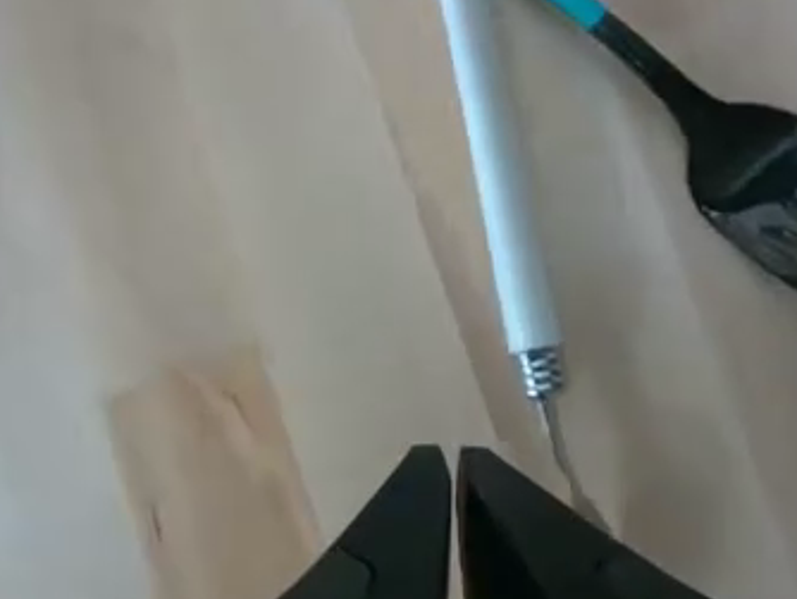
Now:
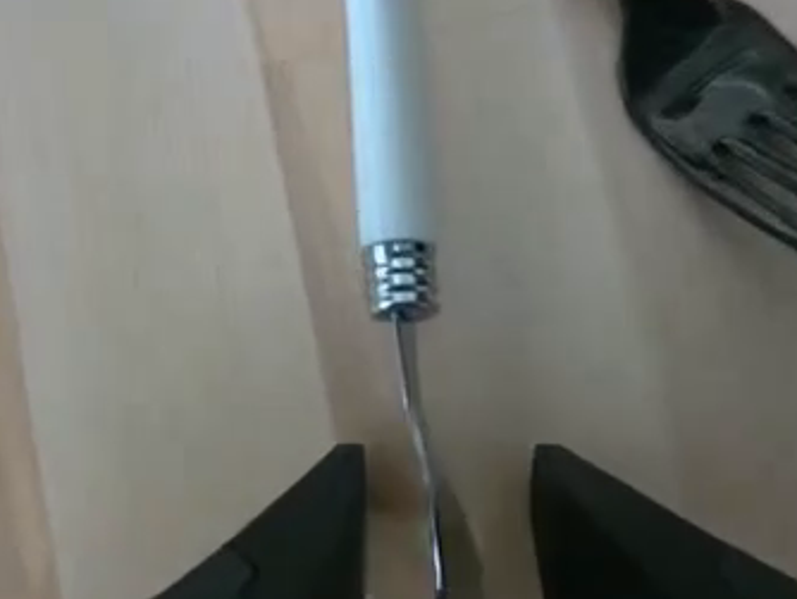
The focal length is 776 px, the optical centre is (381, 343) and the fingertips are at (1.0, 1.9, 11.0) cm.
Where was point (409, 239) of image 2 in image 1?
[542, 347]
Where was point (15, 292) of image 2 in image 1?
[279, 398]
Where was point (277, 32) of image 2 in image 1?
[424, 168]
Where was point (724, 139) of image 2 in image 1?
[774, 225]
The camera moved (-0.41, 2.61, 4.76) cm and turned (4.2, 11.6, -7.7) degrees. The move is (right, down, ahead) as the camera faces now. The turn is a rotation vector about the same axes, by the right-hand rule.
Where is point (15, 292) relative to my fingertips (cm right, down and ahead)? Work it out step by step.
In image 1: (279, 398)
Lens distortion: small
Without the rotation = (279, 398) rotated by (-4.2, -11.6, 7.7) degrees = (100, 434)
Shift in y = 434 - 292 = 142 px
Pixels from centre = 434 - 343 = 91 px
Depth = (focal length * move down - pixels from centre * move ahead) / shift = (776 * 2.61 - 91 * 4.76) / 142 = (2025.36 - 433.16) / 142 = 1592.2 / 142 = 11.2 cm
Right of the camera = (x - centre x) * depth / focal length = (15 - 381) * 11.2 / 776 = -5.3 cm
Down from the camera = (y - centre y) * depth / focal length = (292 - 343) * 11.2 / 776 = -0.7 cm
Offset = (right, down, depth) - fingertips = (-5.3, -0.7, 11.2) - (1.0, 1.9, 11.0) = (-6.3, -2.6, 0.2) cm
Between the fingers? no
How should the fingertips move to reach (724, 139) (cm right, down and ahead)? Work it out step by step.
In image 1: (774, 225)
Lens distortion: small
Without the rotation = (774, 225) rotated by (-4.2, -11.6, 7.7) degrees = (599, 329)
Shift in y = 329 - 139 = 190 px
Pixels from centre = 329 - 343 = -14 px
Depth = (focal length * move down - pixels from centre * move ahead) / shift = (776 * 2.61 - (-14) * 4.76) / 190 = (2025.36 - (-66.64)) / 190 = 2092 / 190 = 11.0 cm
Right of the camera = (x - centre x) * depth / focal length = (724 - 381) * 11.0 / 776 = 4.9 cm
Down from the camera = (y - centre y) * depth / focal length = (139 - 343) * 11.0 / 776 = -2.9 cm
Offset = (right, down, depth) - fingertips = (4.9, -2.9, 11.0) - (1.0, 1.9, 11.0) = (3.9, -4.8, 0.0) cm
Between the fingers? no
